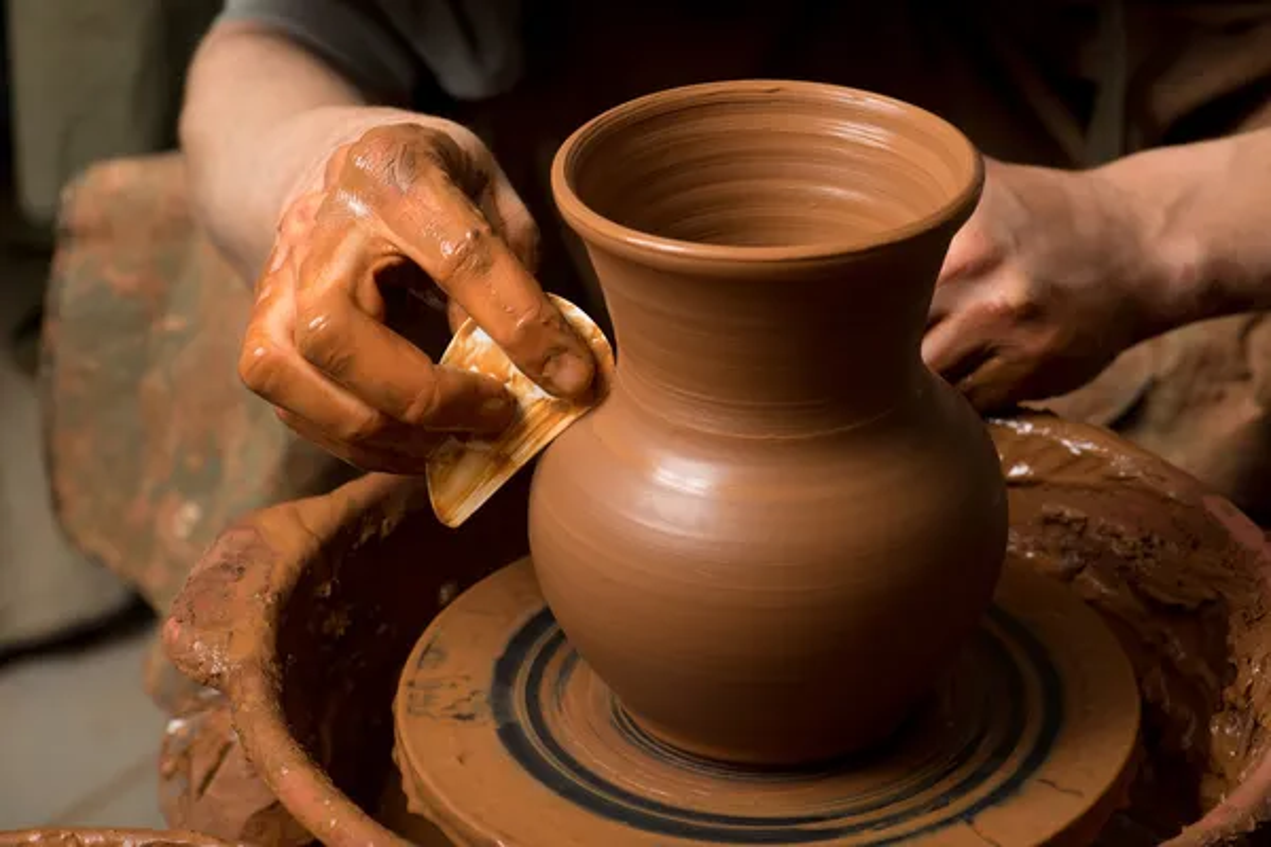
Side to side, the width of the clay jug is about fourteen centimetres.
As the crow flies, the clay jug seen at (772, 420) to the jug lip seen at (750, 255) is seven centimetres.
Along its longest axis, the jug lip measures fourteen centimetres.
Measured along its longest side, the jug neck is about ten centimetres.
